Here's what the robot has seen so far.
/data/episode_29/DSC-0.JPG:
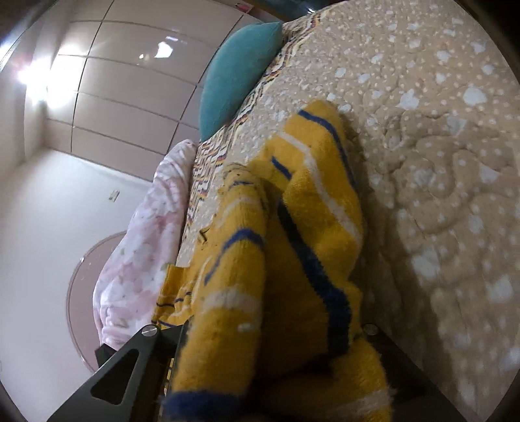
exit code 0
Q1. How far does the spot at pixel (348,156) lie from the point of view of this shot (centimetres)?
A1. 11.7

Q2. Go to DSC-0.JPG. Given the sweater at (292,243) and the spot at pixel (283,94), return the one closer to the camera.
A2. sweater at (292,243)

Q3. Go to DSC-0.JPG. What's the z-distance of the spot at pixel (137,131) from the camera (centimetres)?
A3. 164.6

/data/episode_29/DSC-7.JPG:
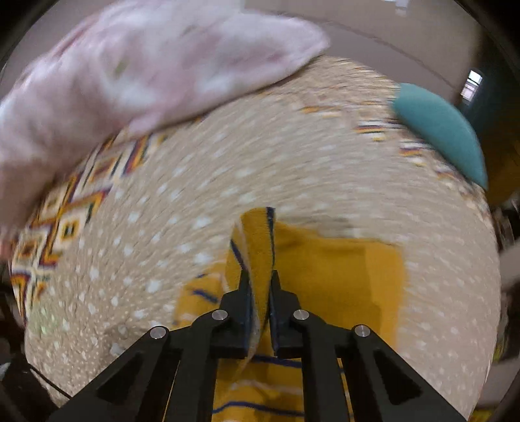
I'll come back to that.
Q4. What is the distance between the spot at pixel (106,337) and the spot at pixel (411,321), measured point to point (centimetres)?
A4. 36.3

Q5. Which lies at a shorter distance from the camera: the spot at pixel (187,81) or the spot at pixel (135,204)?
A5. spot at pixel (135,204)

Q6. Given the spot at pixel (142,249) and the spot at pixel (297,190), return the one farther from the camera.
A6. spot at pixel (297,190)

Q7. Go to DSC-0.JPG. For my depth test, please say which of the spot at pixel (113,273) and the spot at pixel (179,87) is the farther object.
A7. spot at pixel (179,87)

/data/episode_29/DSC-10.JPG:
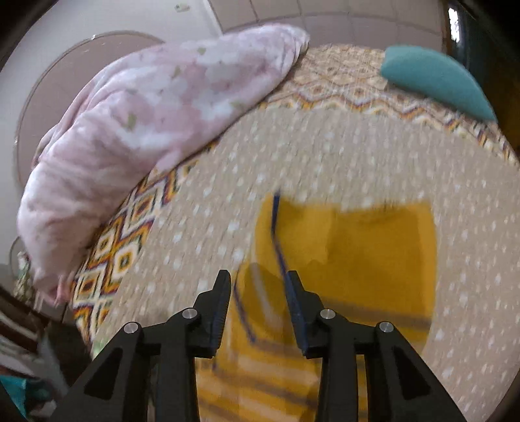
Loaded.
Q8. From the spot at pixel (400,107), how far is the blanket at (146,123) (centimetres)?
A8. 59.0

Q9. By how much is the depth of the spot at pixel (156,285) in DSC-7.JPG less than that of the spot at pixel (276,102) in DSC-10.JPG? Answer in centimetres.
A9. 28.1

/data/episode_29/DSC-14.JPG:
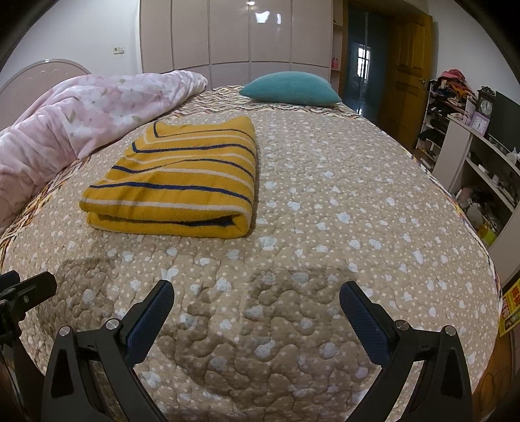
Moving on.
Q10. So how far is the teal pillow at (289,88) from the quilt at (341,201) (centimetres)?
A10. 66.8

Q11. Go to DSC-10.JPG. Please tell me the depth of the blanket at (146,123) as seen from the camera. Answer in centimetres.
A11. 33.1

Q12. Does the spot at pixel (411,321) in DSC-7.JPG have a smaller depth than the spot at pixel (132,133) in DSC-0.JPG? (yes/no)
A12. yes

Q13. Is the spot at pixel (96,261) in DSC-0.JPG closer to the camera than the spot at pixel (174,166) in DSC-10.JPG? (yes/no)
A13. no

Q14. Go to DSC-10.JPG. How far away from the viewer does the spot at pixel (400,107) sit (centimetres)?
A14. 33.6

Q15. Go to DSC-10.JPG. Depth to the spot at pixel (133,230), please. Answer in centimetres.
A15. 35.3

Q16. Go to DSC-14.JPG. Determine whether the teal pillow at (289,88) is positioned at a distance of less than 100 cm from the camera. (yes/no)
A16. yes

